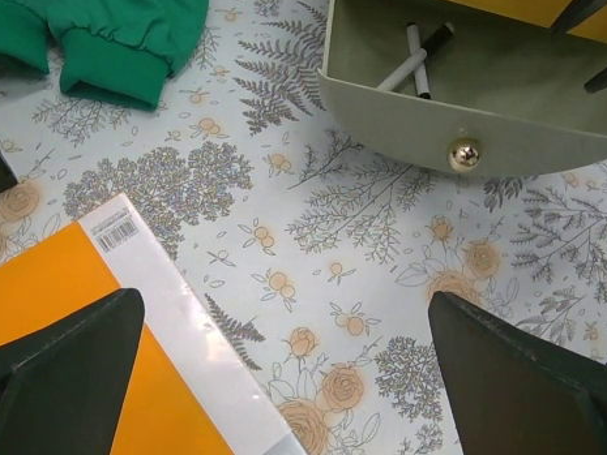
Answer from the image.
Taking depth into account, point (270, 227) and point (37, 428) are 280 mm apart.
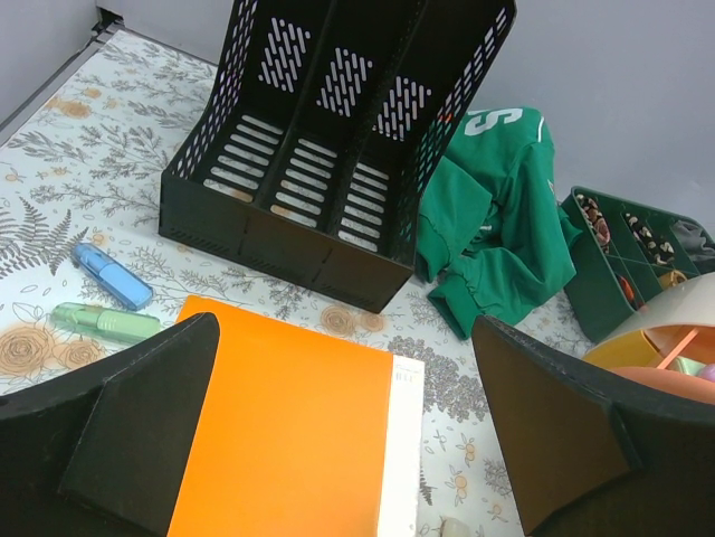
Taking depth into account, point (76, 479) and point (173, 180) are 353 mm apart.
